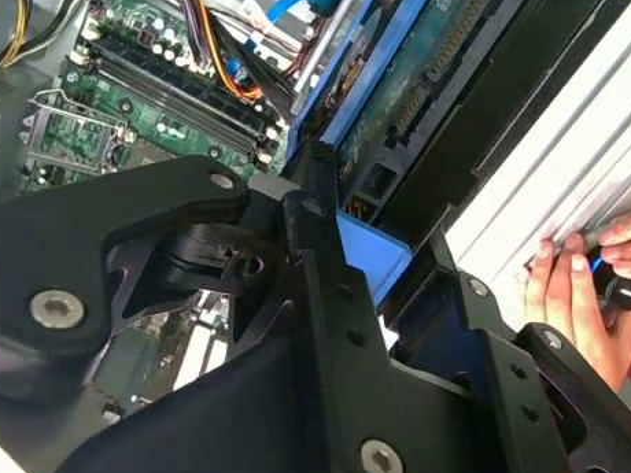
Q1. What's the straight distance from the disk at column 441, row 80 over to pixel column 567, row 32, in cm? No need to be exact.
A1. approximately 3 centimeters

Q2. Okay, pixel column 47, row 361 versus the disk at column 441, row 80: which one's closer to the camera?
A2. pixel column 47, row 361

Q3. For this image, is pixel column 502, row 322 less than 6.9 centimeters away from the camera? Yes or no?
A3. no

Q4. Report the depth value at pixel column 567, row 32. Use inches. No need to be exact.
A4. approximately 4 inches

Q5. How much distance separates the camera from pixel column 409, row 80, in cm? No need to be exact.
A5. approximately 12 centimeters

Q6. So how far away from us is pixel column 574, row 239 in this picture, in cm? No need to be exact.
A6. approximately 47 centimeters

